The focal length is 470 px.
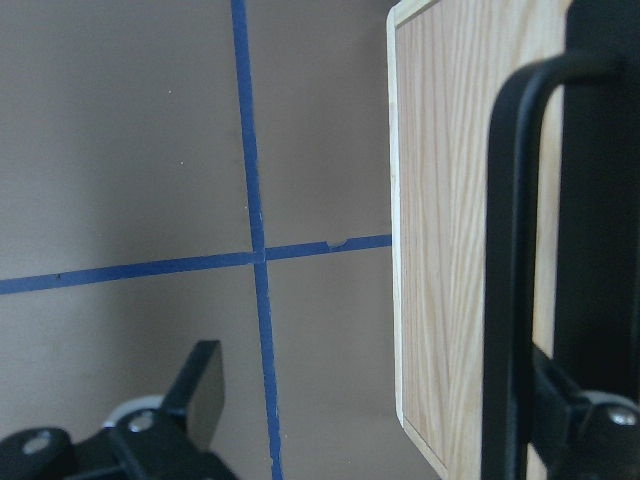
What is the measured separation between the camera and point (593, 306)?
0.138 meters

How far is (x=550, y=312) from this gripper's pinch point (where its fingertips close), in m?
0.077

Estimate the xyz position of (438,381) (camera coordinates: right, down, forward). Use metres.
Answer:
(0.078, 0.101, 0.330)

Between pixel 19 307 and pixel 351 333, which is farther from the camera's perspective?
pixel 351 333

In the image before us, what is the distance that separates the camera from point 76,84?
1.006 feet

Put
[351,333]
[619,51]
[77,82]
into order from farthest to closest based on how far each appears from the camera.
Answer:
[351,333]
[77,82]
[619,51]

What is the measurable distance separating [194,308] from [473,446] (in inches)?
8.47

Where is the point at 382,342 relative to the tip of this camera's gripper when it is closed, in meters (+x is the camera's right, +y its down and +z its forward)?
(0.035, 0.050, 0.239)

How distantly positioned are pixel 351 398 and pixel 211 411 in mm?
288

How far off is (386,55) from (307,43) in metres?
0.062

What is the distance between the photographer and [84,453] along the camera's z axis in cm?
9.7

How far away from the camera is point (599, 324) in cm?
13.7

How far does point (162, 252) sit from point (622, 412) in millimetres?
302

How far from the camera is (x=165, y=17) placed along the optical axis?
31.3 cm

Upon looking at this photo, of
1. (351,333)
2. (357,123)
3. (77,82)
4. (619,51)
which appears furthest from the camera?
(351,333)

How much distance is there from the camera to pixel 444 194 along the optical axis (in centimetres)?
29.5

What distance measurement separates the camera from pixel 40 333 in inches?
12.88

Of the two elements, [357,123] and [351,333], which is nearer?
[357,123]

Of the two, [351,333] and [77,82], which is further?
[351,333]

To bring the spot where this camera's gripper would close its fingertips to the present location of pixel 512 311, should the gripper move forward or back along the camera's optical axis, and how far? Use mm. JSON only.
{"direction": "back", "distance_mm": 36}

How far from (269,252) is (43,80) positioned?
188mm

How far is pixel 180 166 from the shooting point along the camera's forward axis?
332 mm

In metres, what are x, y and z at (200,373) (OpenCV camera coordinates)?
(-0.033, 0.035, 0.122)

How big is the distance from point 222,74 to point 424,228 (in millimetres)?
178

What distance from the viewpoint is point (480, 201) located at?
0.257 metres

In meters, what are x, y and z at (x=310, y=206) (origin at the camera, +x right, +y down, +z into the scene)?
(-0.014, -0.025, 0.361)

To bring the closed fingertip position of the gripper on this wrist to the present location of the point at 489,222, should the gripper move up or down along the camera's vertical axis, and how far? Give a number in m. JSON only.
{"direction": "up", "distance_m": 0.043}
